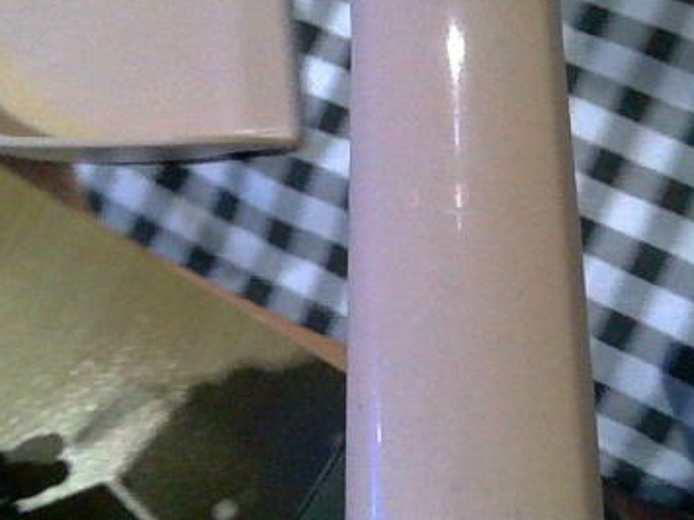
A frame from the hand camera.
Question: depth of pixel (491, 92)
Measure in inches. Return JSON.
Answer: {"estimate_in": 3.0}

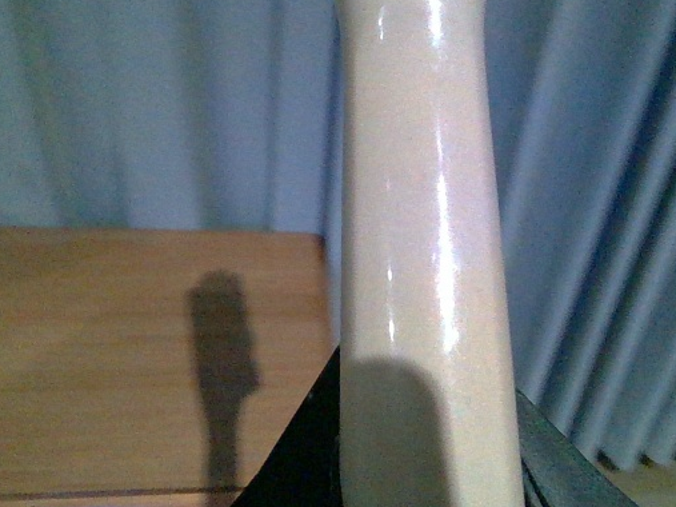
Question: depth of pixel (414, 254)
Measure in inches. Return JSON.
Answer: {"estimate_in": 2.9}

